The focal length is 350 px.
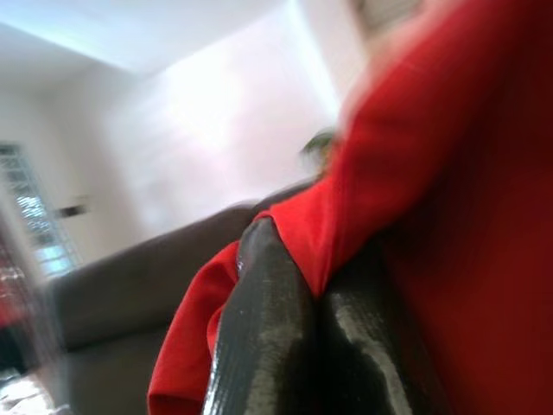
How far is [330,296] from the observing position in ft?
0.191

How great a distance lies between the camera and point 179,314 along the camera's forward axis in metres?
0.104

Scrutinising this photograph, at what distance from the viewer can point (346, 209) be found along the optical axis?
6.1 cm

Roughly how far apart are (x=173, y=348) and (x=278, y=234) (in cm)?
5.8

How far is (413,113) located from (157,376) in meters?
0.097

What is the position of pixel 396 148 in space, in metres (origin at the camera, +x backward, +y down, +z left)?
(-0.060, -0.010, -0.020)

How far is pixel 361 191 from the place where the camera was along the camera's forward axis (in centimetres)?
6.1

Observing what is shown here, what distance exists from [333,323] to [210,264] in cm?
5.7

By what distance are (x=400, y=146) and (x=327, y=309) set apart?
30mm

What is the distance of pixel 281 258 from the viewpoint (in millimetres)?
62

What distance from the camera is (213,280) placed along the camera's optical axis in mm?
104

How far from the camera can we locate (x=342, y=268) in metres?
0.062

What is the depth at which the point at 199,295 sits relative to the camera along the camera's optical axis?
0.104 metres

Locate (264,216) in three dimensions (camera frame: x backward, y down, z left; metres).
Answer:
(-0.084, 0.003, 0.004)

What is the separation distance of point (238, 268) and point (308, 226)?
0.025m

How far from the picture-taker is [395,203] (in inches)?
2.45

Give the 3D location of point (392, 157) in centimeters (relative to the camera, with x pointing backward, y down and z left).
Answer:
(-6.0, -0.8, -1.9)
